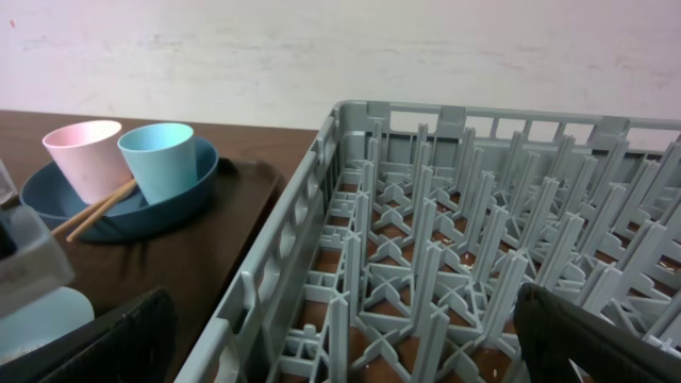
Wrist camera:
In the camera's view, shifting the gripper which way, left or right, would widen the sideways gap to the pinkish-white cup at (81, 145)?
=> right
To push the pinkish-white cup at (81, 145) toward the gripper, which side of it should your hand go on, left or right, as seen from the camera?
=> left
